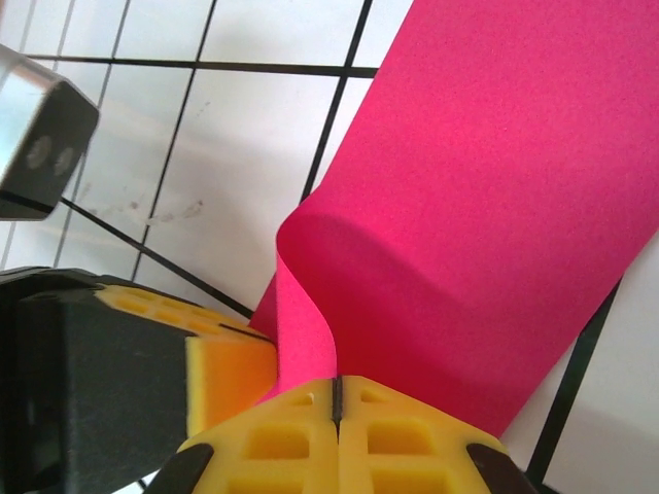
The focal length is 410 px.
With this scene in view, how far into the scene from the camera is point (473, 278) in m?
0.112

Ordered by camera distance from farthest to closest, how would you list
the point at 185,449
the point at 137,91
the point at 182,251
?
the point at 137,91
the point at 182,251
the point at 185,449

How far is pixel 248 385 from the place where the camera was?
13.5cm

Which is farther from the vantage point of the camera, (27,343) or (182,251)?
(182,251)

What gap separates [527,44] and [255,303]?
0.126 m

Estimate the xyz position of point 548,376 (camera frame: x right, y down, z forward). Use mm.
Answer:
(55, 31, 101)

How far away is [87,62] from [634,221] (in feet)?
1.124

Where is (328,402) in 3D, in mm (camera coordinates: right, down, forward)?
(0, 29, 77)

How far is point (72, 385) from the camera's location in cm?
11.0

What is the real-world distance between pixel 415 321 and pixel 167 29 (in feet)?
0.721

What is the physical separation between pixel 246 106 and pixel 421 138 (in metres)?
0.090

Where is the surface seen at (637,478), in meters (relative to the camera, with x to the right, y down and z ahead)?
(0.068, 0.050, 0.089)

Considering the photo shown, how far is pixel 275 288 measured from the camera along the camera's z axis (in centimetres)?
15.6

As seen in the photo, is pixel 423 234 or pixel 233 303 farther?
pixel 233 303

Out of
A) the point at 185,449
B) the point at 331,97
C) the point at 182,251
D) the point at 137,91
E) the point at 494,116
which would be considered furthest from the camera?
the point at 137,91

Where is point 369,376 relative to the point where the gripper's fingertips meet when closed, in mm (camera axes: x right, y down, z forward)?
(10, 4, 33)

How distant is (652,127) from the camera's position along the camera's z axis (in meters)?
0.094

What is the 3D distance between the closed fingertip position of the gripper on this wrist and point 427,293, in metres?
0.043

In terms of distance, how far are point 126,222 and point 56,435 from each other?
14.3cm

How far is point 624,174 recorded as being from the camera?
0.095 m

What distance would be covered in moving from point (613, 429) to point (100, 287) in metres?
0.153

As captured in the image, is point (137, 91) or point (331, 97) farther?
point (137, 91)

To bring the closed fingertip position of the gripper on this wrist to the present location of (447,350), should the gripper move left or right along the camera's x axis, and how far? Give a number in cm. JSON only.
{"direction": "right", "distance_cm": 3.1}

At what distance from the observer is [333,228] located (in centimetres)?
14.2

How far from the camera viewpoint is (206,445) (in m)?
0.063

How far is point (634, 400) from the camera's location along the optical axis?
9.1cm

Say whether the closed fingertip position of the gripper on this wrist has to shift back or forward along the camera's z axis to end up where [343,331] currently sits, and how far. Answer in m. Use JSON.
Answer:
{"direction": "forward", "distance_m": 0.040}
